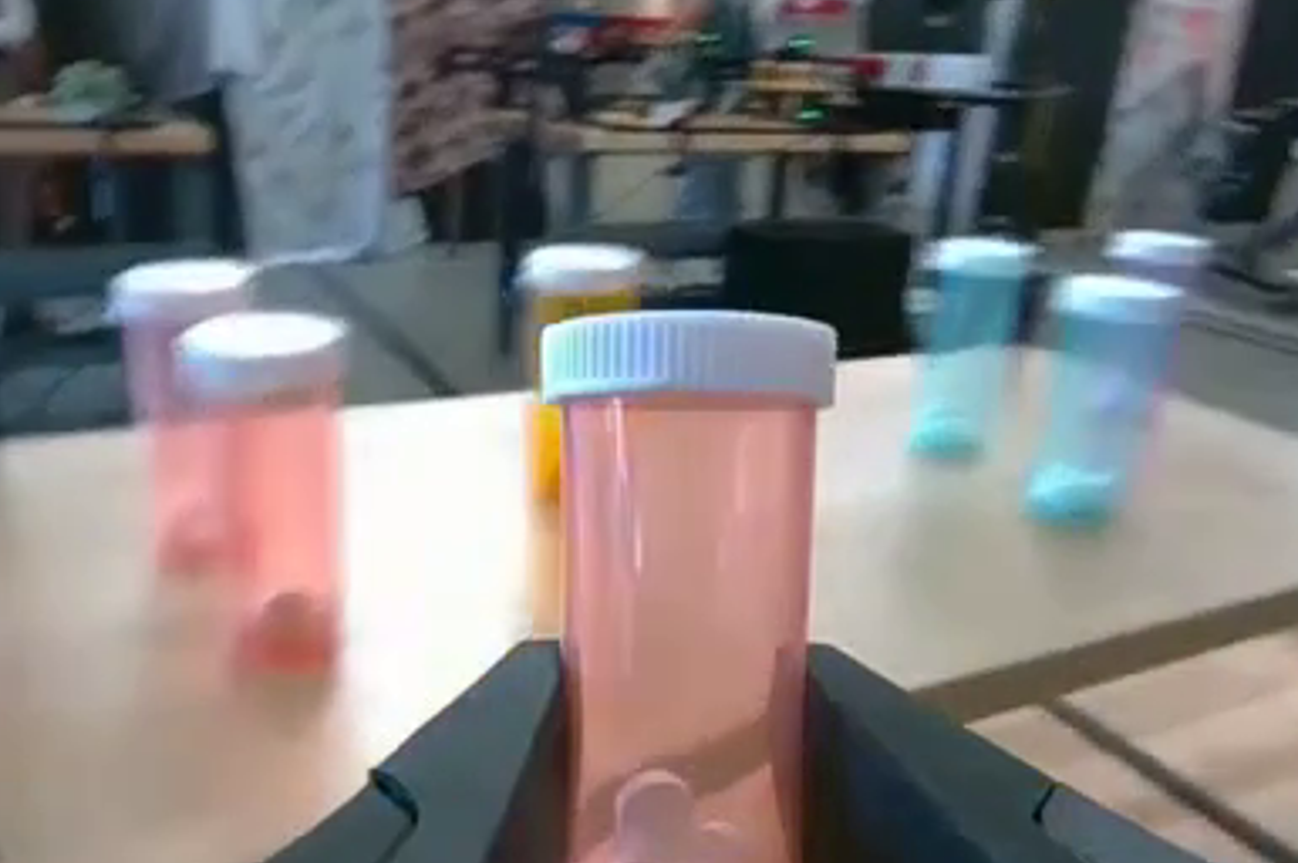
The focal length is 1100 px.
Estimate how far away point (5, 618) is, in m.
0.218
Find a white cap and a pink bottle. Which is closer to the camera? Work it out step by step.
White cap: at (622, 352), depth: about 8.8 cm
Pink bottle: at (261, 362), depth: about 18.1 cm
Depths: 8.8 < 18.1
Closer: white cap
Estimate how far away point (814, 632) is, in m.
0.232
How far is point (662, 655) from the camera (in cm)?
9.3
